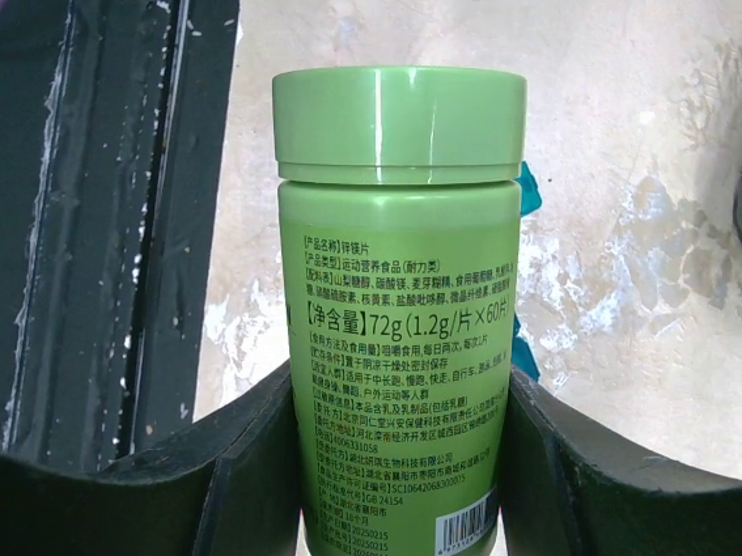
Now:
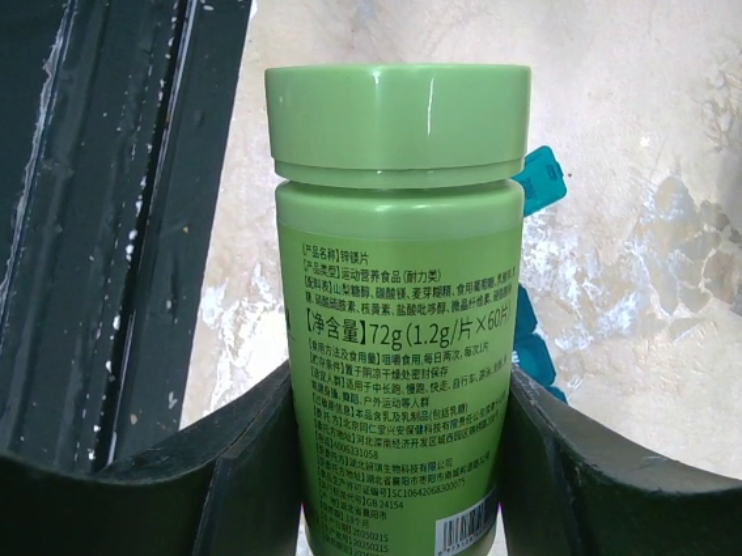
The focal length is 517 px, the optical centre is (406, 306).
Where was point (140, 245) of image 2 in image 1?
[145, 267]
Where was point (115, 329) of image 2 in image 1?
[127, 347]
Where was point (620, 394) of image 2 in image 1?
[604, 389]
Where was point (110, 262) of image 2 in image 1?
[118, 285]
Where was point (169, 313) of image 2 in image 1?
[176, 329]
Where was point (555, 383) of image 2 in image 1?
[540, 382]
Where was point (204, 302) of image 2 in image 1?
[208, 319]
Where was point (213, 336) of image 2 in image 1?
[218, 351]
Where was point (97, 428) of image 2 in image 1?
[116, 440]
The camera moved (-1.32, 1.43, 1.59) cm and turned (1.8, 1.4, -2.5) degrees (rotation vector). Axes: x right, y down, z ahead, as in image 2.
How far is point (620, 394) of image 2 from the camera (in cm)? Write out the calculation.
Same point in image 1: (604, 389)
Lens distortion: small
With the camera's turn undone = (604, 389) rotated by (-1.8, -1.4, 2.5) degrees = (587, 413)
Disparity in x = 587 - 620 = -33 px
Pixels from centre = 587 - 406 = 181 px
Depth = (focal length * move right - pixels from centre * move ahead) / disparity = (517 * (-1.32) - 181 * 1.59) / (-33) = (-682.44 - 287.79) / (-33) = -970.23 / (-33) = 29.4 cm
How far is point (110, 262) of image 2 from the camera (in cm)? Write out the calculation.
Same point in image 1: (118, 285)
Lens distortion: small
With the camera's turn undone = (118, 285) rotated by (-1.8, -1.4, 2.5) degrees = (102, 288)
Disparity in y = 288 - 262 = 26 px
Pixels from centre = 288 - 306 = -18 px
Depth = (focal length * move down - pixels from centre * move ahead) / disparity = (517 * 1.43 - (-18) * 1.59) / 26 = (739.31 - (-28.62)) / 26 = 767.93 / 26 = 29.5 cm
